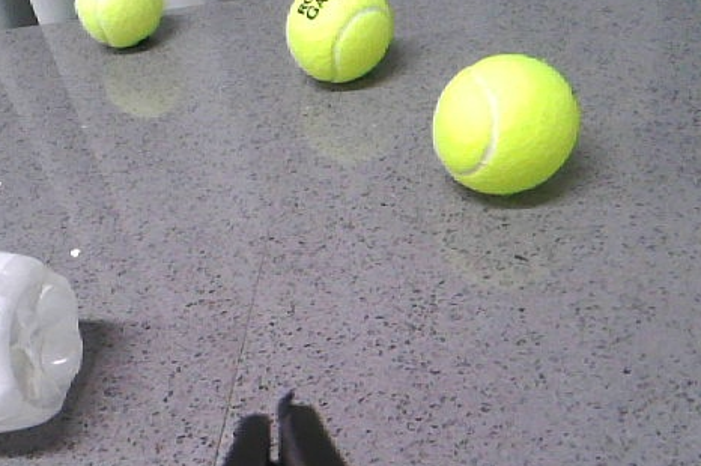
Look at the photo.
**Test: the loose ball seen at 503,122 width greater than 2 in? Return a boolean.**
True

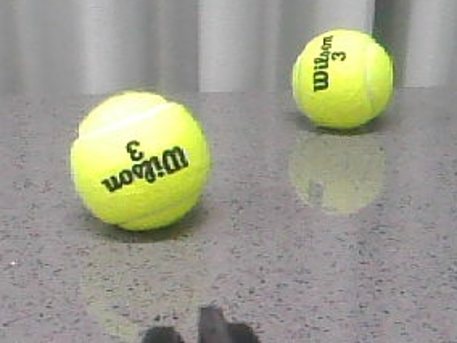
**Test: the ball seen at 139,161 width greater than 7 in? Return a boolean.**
False

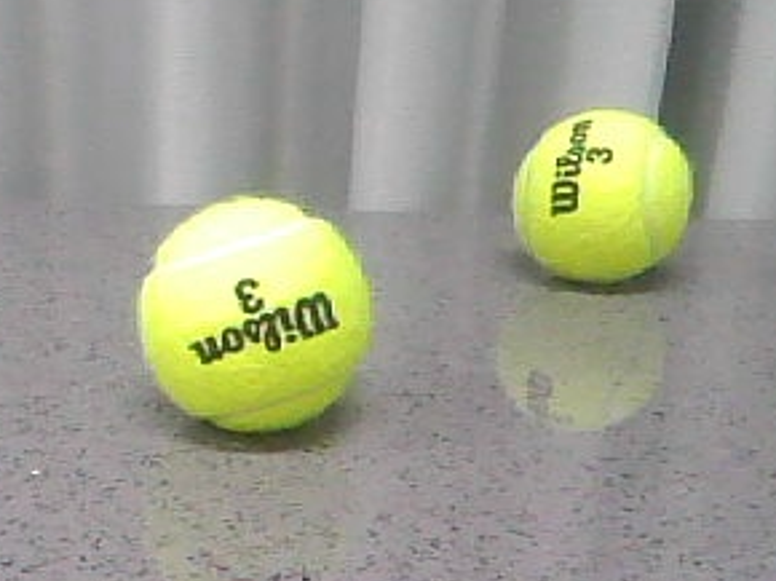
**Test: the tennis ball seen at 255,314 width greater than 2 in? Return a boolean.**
True

